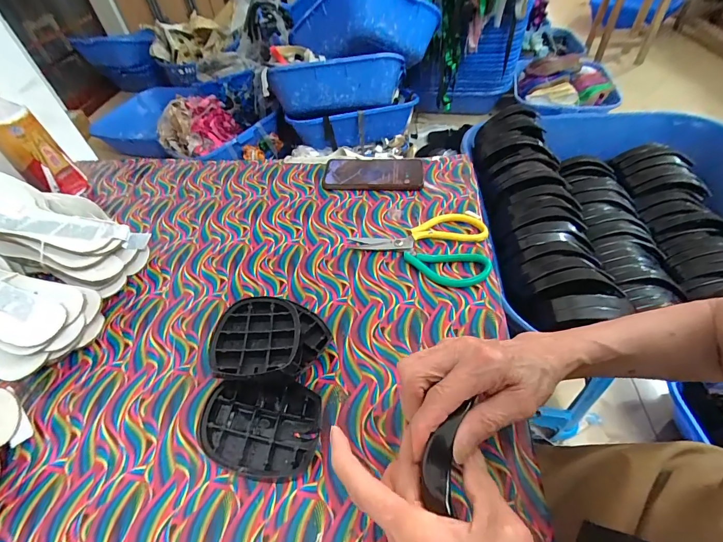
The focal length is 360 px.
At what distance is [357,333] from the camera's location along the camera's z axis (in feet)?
1.33

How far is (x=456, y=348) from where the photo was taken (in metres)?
0.26

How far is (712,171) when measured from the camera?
2.383ft

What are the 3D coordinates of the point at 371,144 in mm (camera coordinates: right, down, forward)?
(48, -628, 1765)

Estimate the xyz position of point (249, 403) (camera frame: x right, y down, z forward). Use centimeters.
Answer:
(-11.0, 13.0, 35.0)

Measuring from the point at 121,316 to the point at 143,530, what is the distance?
24.9 centimetres

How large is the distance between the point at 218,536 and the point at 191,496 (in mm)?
42

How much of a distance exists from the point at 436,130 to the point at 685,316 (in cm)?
214.7

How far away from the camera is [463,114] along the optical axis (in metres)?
2.30

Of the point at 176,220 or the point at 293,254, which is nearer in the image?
the point at 293,254

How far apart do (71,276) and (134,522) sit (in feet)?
1.00

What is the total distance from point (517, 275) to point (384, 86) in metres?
1.43

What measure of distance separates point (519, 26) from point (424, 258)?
7.727ft

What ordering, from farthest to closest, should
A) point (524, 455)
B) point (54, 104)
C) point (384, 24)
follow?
point (384, 24)
point (54, 104)
point (524, 455)

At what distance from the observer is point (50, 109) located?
678mm

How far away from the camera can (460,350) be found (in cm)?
25.9

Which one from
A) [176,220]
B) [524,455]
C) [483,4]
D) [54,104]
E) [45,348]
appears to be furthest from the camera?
[483,4]

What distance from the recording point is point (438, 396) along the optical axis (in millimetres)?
242

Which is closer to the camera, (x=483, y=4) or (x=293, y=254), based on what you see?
(x=293, y=254)

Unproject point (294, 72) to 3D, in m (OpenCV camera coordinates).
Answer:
(-0.287, -0.857, 1.534)

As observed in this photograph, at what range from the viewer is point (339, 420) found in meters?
0.34

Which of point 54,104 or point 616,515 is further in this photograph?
point 54,104

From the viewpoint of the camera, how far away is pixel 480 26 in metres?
2.00
